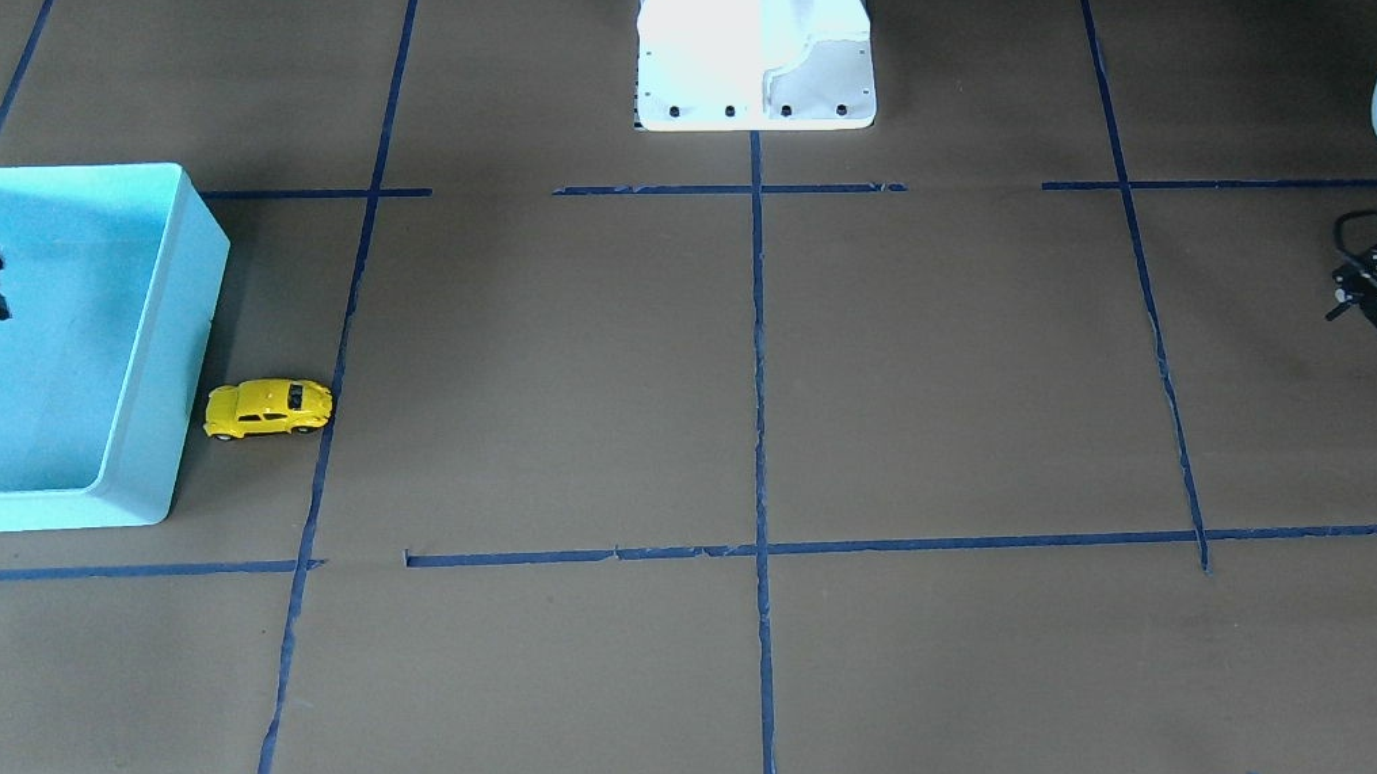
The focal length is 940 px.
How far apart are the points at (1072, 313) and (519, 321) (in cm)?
55.3
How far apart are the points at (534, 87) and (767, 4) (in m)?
0.284
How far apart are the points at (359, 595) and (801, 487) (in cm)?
39.1
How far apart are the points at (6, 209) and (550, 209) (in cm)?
49.2
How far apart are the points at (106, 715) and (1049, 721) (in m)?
0.766
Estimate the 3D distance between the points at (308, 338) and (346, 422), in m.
0.101
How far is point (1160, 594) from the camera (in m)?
0.837
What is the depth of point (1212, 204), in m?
1.015
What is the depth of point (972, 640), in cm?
81.1
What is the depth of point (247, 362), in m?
0.886
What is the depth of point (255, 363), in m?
0.886
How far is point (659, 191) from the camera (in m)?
0.988
